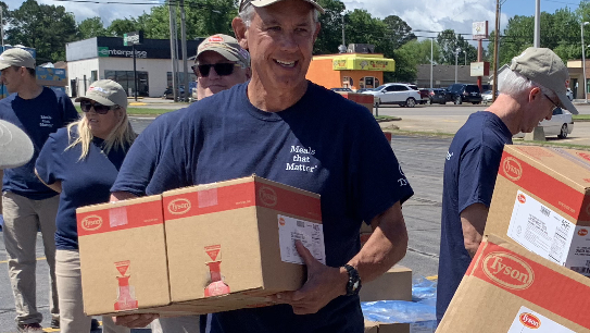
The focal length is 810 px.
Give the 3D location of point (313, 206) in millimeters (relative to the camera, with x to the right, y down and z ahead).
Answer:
(66, 132, 2707)

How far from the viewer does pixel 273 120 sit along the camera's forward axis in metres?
2.89

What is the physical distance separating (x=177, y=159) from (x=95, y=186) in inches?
96.0

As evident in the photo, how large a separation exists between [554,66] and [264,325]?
1.59m

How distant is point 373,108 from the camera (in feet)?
155

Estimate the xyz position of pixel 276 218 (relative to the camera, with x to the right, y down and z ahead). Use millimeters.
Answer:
(-50, 160, 2538)

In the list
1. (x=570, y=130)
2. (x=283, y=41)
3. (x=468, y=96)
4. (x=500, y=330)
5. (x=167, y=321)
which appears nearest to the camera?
(x=500, y=330)

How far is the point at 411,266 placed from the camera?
336 inches

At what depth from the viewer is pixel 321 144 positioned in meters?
2.83

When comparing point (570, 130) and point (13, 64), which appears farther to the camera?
point (570, 130)

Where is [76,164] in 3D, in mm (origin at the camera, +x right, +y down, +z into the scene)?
(-1336, -3, 5433)

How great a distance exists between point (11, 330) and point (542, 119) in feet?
16.5

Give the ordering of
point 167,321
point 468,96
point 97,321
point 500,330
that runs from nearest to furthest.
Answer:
point 500,330 < point 167,321 < point 97,321 < point 468,96

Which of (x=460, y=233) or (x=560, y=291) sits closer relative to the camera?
(x=560, y=291)

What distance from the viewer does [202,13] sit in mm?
82359

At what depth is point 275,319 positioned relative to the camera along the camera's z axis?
275 centimetres

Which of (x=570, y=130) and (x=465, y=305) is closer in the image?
(x=465, y=305)

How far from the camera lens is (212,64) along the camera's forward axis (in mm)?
5026

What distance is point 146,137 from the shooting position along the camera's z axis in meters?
3.24

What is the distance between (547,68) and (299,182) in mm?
1193

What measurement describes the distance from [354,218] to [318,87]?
0.50 metres

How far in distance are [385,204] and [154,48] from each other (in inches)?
3079

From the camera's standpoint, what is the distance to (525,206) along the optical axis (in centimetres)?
219
